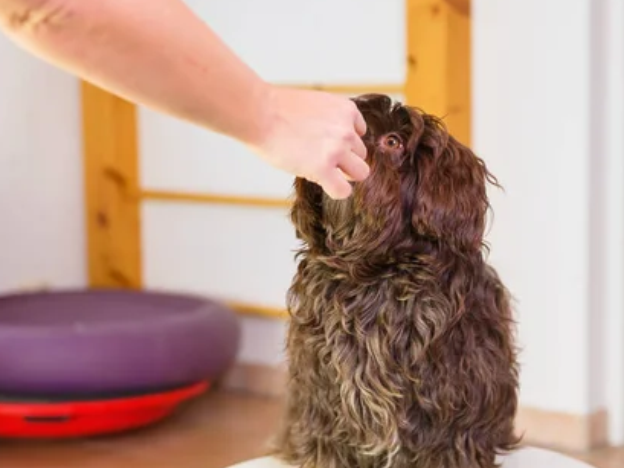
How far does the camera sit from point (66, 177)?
3.51 m

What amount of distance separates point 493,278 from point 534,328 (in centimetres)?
123

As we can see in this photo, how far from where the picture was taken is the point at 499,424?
5.31 feet

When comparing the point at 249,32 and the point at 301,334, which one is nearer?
the point at 301,334

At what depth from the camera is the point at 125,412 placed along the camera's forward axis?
2.89 m

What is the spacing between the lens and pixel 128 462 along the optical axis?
2.74 m

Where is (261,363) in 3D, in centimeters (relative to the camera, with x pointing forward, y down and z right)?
(334, 36, -14)

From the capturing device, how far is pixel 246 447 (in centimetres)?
284

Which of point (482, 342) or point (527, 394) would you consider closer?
point (482, 342)

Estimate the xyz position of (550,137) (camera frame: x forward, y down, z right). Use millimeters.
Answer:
(2700, -216, 534)

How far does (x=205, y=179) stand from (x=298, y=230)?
1.83 m

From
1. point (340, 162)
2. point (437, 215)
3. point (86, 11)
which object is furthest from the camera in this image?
point (437, 215)

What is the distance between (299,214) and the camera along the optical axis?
58.9 inches

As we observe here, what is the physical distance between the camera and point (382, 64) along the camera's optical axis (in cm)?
295

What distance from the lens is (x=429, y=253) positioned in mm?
1500

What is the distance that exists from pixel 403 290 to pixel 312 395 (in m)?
0.20

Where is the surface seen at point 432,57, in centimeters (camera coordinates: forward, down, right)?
(272, -40, 27)

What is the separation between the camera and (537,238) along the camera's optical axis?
9.03 feet

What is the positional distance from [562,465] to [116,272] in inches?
80.1

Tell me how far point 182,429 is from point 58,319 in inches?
18.7

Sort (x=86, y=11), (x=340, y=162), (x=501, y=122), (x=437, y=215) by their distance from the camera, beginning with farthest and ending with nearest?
(x=501, y=122)
(x=437, y=215)
(x=340, y=162)
(x=86, y=11)

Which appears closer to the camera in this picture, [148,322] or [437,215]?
[437,215]

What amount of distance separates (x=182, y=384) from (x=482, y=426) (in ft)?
4.77
